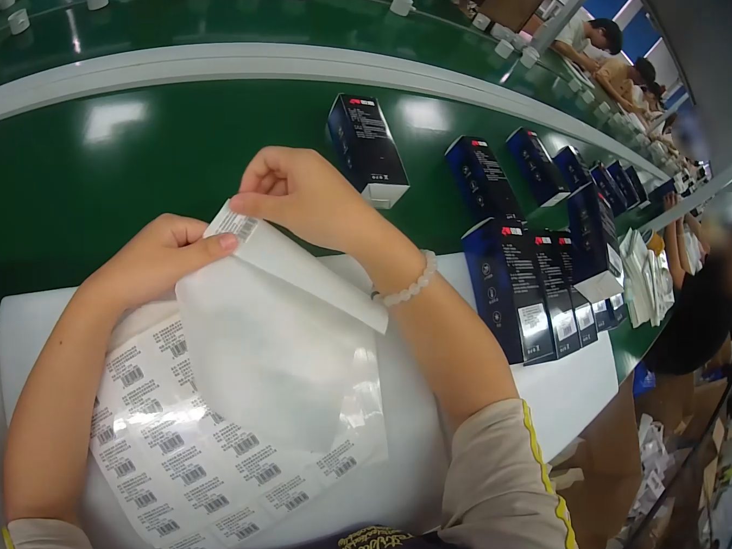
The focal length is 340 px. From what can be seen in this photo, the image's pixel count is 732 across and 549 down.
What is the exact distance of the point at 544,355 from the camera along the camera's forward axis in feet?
1.118

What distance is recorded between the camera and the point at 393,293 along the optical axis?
0.853ft

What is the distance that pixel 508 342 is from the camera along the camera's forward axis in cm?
34.3

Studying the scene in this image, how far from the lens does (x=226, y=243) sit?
245 millimetres

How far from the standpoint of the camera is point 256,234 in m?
0.268

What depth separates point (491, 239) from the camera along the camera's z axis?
0.366 m

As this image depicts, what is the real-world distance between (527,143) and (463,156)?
0.235 m

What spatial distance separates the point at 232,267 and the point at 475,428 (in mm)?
257

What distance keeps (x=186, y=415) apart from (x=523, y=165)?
29.12 inches

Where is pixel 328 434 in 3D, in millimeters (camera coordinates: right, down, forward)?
(-27, 135, 259)

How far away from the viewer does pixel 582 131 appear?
0.997 m

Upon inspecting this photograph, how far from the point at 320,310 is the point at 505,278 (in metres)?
0.206

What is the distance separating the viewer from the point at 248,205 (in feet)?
0.839

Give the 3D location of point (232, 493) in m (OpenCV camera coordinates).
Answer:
(-0.099, 0.181, 0.214)

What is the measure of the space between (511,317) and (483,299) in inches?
1.88

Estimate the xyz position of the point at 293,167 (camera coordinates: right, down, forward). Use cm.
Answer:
(-5.4, -8.3, 24.5)

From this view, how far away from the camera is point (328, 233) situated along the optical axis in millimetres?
250
